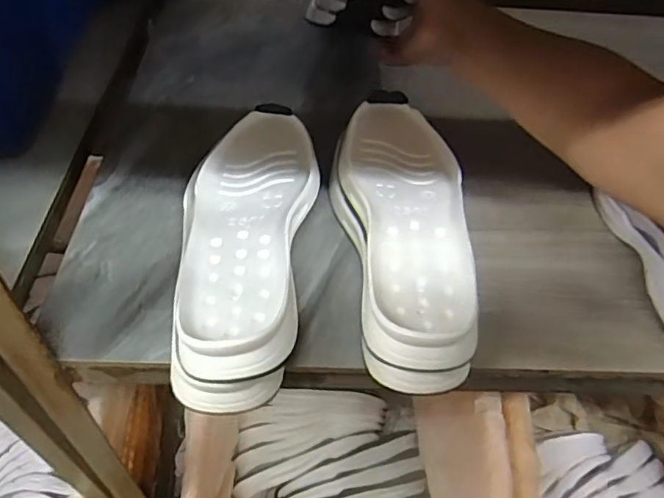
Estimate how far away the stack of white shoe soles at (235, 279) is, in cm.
49.1
